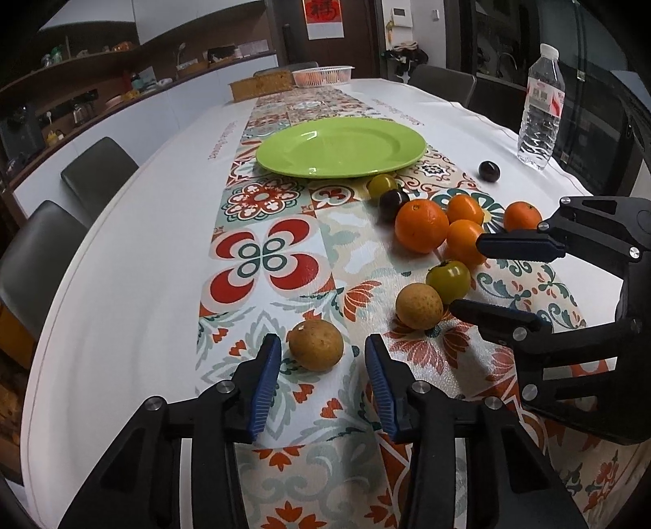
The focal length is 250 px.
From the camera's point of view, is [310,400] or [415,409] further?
[310,400]

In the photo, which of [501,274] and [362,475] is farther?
[501,274]

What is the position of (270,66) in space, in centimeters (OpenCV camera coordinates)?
(-39.1, -156.4, 135.1)

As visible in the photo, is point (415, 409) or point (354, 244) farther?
point (354, 244)

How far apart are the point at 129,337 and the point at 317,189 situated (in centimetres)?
22.5

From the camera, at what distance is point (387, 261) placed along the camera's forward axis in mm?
174

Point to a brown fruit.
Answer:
(316, 344)

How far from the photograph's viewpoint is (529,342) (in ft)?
0.248

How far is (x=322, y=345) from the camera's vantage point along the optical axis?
0.119 metres

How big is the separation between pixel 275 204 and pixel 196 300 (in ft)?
0.395

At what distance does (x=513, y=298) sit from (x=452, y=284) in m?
0.061

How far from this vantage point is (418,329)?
13.9 cm

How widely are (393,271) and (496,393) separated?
106 mm

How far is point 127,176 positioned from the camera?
77.9 centimetres

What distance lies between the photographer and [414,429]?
0.059m

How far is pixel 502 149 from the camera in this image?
30.7 centimetres

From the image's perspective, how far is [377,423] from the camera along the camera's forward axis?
0.352ft

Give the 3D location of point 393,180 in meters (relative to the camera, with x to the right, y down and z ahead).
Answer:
(0.063, -0.086, 0.206)
